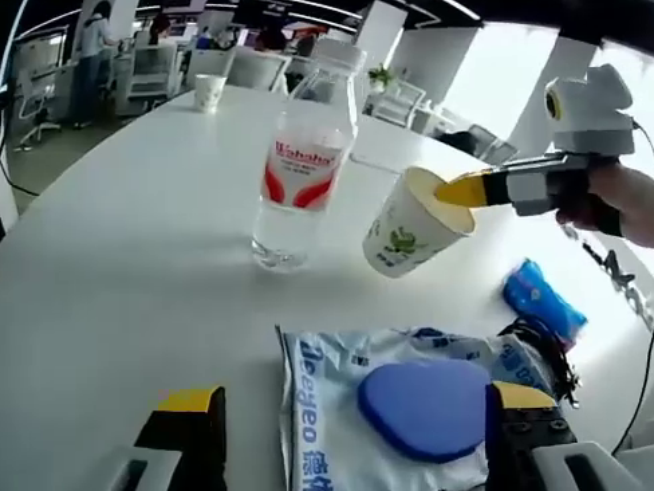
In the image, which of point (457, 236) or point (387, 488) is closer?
point (387, 488)

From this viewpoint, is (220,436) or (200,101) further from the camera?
(200,101)

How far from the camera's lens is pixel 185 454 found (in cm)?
5.9

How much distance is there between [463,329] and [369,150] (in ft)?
1.516

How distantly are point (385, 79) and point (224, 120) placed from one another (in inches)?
122.58

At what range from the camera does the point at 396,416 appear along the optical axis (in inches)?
5.54

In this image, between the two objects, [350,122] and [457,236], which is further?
[457,236]

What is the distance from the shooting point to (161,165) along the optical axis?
1.047 feet

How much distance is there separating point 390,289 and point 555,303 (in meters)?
0.240

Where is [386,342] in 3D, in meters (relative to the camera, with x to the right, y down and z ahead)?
(0.043, 0.070, 0.194)

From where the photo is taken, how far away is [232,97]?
729 millimetres

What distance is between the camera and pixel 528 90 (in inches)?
89.77

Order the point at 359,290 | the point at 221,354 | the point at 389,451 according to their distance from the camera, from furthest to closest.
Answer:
1. the point at 359,290
2. the point at 221,354
3. the point at 389,451

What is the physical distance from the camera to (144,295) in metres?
0.173

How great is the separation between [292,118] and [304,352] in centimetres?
13.8

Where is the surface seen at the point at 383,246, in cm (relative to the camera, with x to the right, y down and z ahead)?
(4.7, 0.0, 23.0)

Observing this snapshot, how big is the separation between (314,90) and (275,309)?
5.93 inches

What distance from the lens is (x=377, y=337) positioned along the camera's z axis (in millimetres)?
192

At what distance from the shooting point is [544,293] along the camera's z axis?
0.288 metres

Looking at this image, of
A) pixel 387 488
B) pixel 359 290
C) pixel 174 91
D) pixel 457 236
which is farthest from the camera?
pixel 174 91

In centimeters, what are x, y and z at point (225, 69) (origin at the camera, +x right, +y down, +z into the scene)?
(-68.4, -117.8, 154.0)

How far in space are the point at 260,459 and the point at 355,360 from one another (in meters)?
0.087

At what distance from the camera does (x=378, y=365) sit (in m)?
0.177
